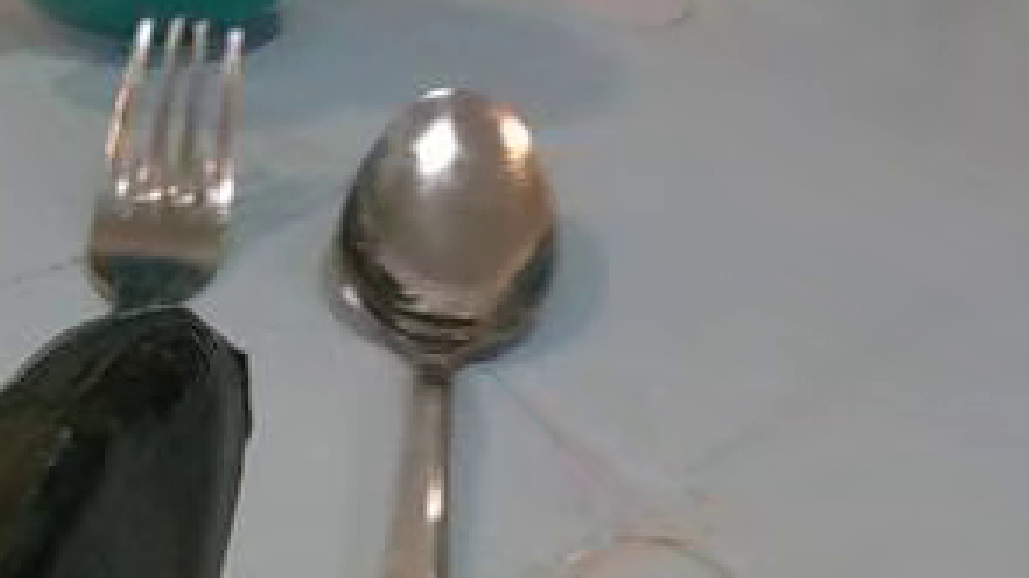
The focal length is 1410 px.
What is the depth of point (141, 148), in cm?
28.0
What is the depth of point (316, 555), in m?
0.198
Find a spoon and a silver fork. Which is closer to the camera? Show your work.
Spoon: at (439, 257), depth ≈ 24.7 cm
Silver fork: at (169, 152), depth ≈ 27.7 cm
Depths: 24.7 < 27.7
Closer to the camera: spoon
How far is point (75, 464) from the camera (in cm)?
7.4
